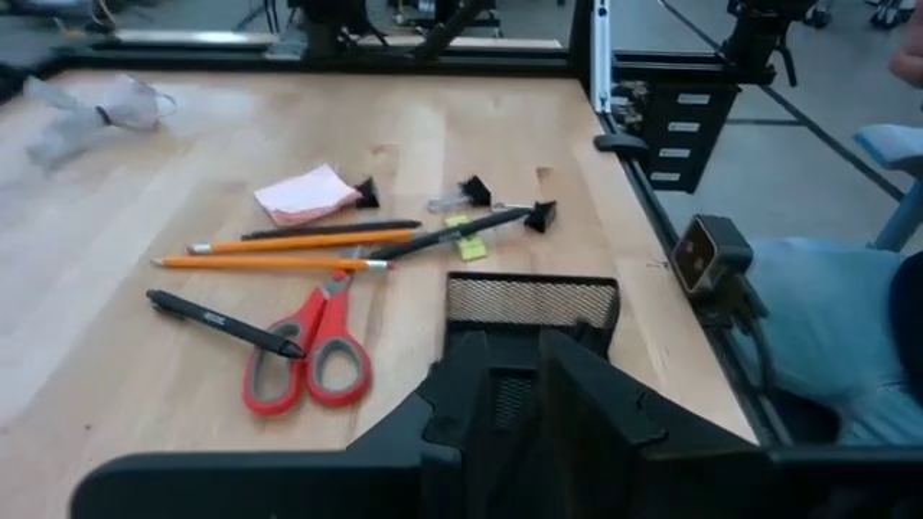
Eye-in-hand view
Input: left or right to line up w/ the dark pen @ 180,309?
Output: Left.
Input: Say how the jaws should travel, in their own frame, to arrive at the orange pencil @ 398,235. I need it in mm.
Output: Left by 65 mm, then down by 51 mm, then forward by 266 mm.
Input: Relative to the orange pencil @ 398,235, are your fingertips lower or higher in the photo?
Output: Lower.
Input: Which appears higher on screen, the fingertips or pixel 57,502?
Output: The fingertips.
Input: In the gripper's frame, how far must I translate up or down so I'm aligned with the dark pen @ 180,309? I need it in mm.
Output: Down by 79 mm.
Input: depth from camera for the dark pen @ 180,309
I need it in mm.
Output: 312 mm.
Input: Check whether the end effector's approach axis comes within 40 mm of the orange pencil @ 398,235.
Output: Nope.
